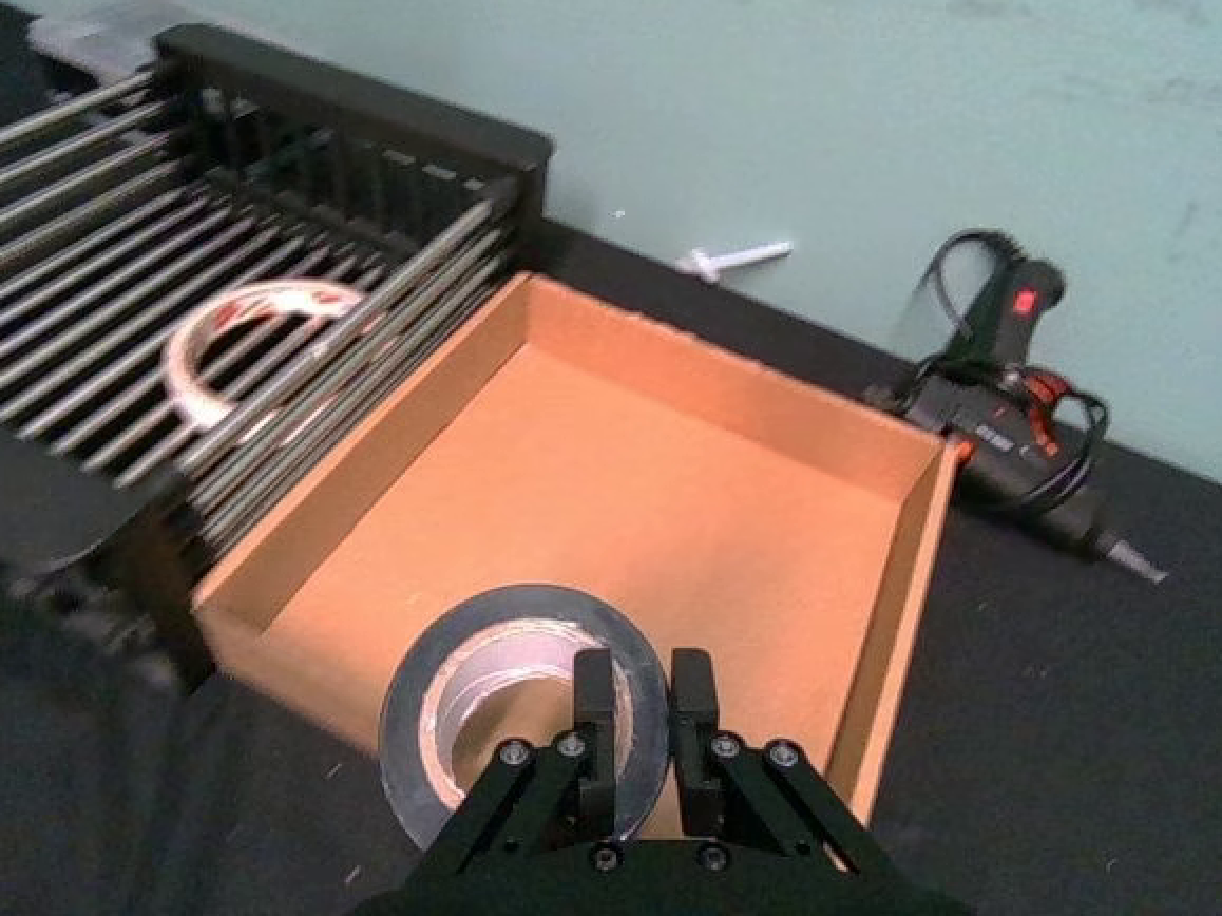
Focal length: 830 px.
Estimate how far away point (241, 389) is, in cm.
34.3
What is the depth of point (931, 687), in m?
0.296
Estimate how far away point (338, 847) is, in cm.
23.7
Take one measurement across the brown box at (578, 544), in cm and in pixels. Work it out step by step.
Real size ≈ 20.6 cm
Edge pixels: (307, 478), (914, 626)
Apparent size = √((914 − 307)² + (626 − 478)²) = 625 px
